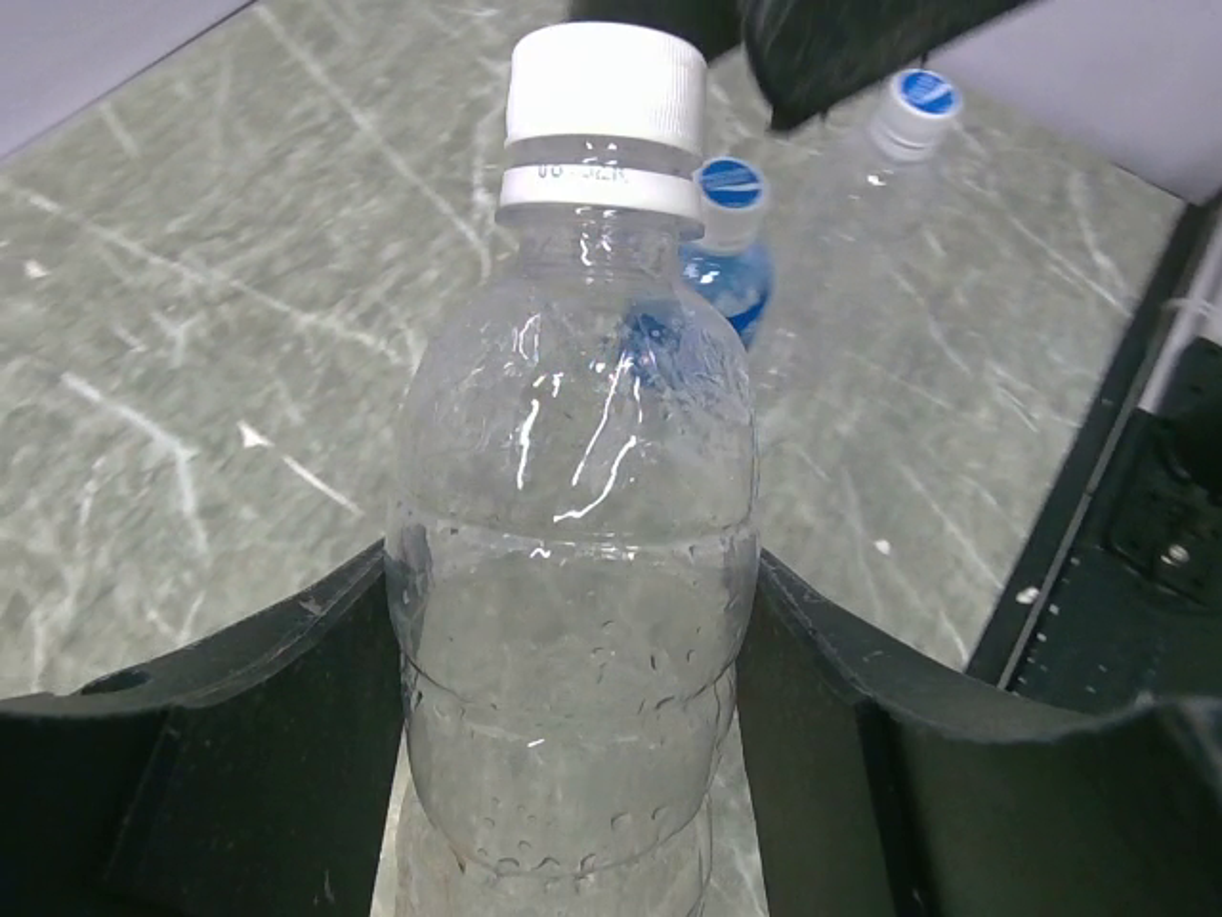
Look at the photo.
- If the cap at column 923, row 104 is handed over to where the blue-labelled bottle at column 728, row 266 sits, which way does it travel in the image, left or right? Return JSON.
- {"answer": "left"}
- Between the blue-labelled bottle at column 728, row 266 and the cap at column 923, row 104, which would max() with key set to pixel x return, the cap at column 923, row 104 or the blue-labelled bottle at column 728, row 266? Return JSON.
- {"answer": "the cap"}
